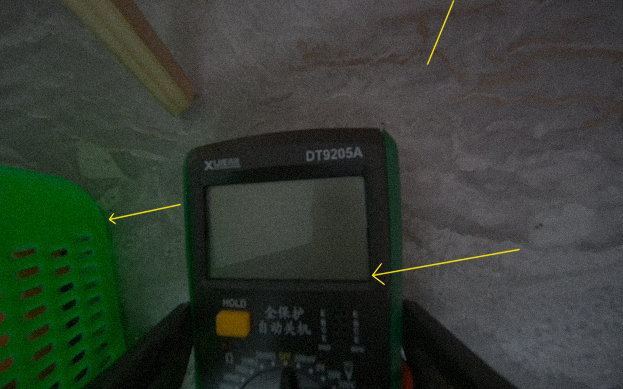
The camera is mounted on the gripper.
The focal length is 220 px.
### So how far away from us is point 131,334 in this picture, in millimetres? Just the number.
130

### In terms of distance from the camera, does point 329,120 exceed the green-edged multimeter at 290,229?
yes

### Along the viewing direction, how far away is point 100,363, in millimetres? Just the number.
109

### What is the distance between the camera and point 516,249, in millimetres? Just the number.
94

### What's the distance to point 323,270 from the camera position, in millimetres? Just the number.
80

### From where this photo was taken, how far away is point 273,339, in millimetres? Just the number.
81

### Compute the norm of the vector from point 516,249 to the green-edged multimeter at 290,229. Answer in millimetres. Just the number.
99

